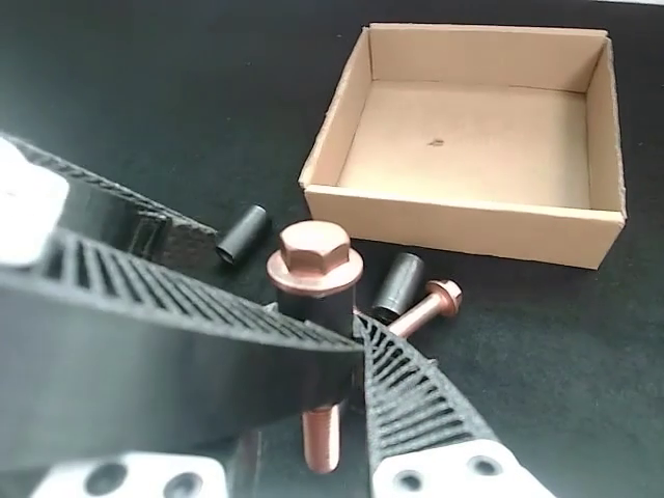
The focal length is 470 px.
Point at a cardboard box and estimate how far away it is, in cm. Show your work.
Location: (457, 223)
Edges: (325, 115), (621, 153)
Apparent size = √((621 - 325)² + (153 - 115)²) = 298 px
Real size ≈ 16.8 cm
Depth = focal length · real size / apparent size = 470 · 16.8 / 298 = 26.5 cm
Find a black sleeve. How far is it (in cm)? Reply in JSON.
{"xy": [311, 303], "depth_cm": 11.2}
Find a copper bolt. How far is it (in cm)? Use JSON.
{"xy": [311, 255], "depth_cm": 11.0}
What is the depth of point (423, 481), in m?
0.075
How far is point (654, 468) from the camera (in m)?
0.196
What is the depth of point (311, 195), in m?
0.268
